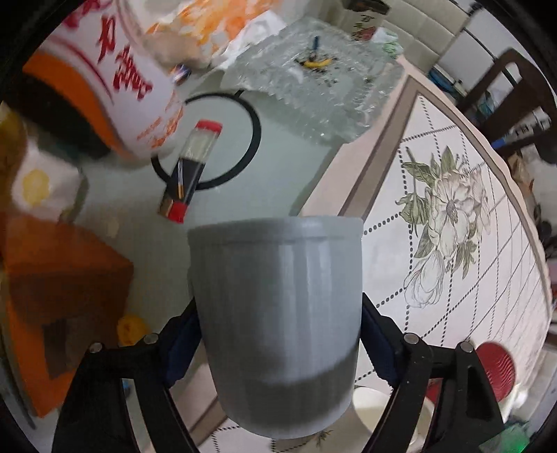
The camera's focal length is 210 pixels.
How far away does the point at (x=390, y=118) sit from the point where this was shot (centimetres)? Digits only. 18.3
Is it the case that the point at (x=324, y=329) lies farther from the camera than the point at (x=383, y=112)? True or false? False.
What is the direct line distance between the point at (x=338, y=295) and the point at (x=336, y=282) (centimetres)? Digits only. 0.5
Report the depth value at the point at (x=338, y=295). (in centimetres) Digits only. 7.6
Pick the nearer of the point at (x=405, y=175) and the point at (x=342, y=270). point at (x=342, y=270)
